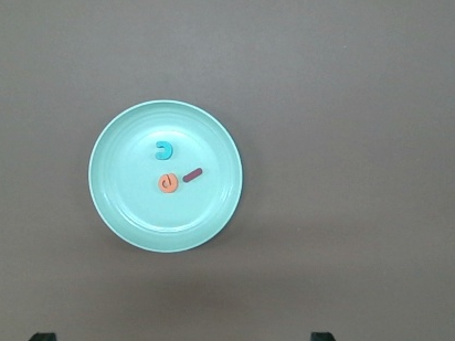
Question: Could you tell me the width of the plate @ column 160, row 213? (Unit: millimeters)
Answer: 196 mm

